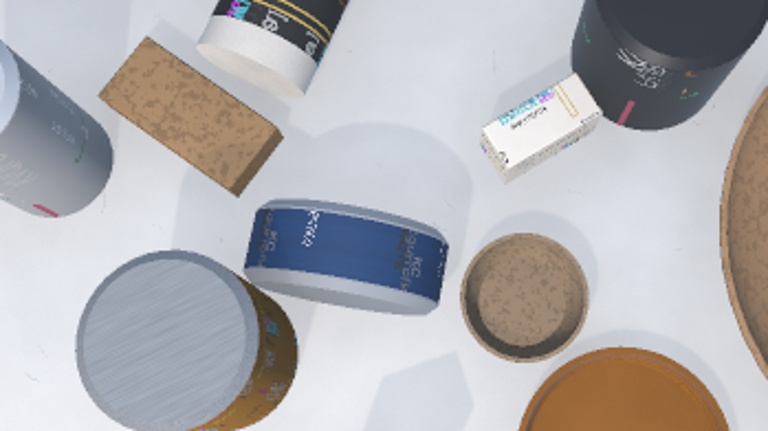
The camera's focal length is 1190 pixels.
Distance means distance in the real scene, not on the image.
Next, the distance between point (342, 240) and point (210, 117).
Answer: 11 cm
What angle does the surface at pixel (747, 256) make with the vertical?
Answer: 58°
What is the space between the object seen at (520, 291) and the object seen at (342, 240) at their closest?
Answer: 1 cm
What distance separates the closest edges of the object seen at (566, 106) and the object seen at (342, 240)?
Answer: 4 cm
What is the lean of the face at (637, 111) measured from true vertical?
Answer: 0°
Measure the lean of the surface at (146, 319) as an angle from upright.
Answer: 90°
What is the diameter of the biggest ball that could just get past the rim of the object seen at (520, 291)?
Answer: 5 cm
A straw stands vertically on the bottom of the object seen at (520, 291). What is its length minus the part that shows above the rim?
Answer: 2 cm
